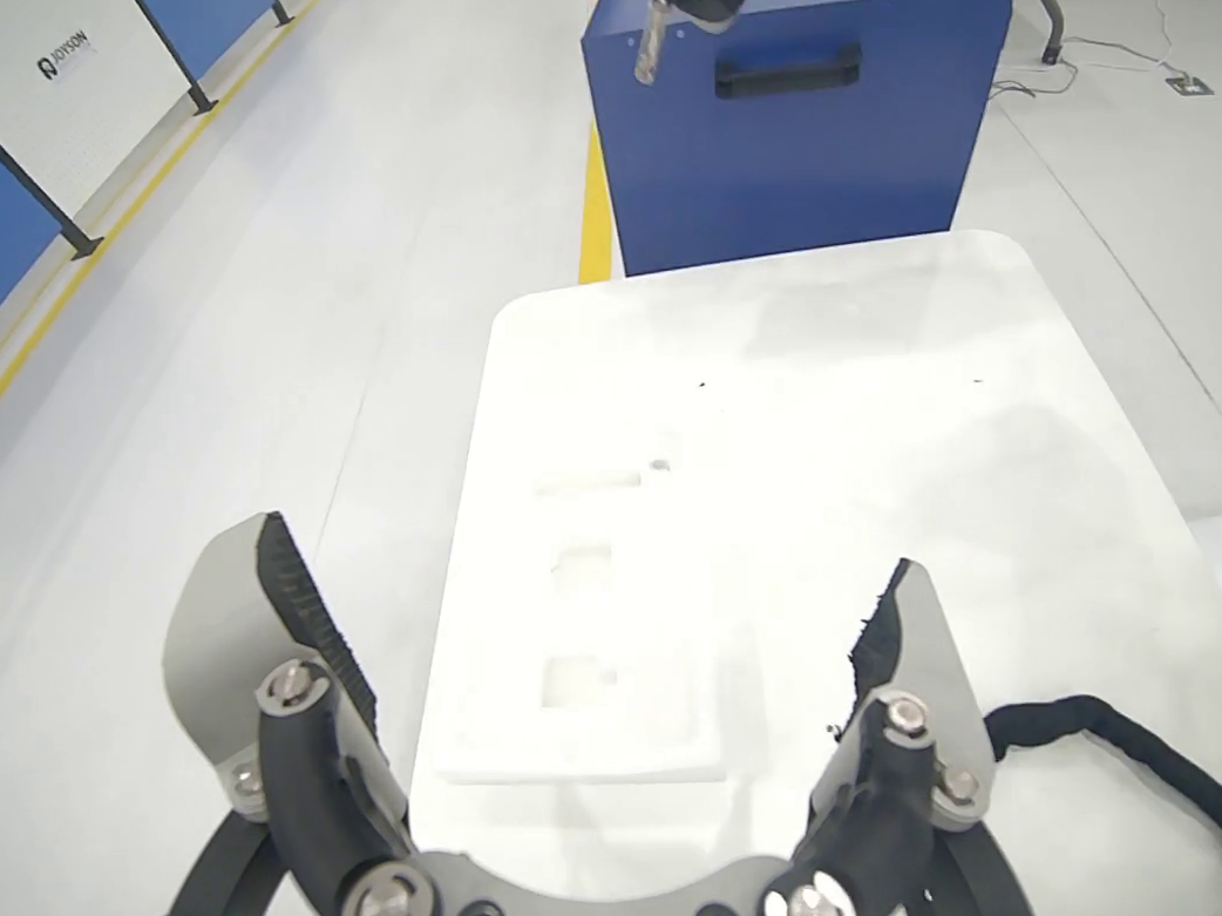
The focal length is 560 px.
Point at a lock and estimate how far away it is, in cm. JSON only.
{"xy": [1188, 812], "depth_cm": 31.1}
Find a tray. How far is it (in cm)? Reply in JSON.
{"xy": [577, 757], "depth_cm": 37.2}
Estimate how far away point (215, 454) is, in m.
1.590
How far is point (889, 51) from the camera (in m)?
0.512
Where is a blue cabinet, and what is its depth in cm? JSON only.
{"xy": [788, 131], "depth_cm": 58.7}
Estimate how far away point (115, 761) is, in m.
1.159
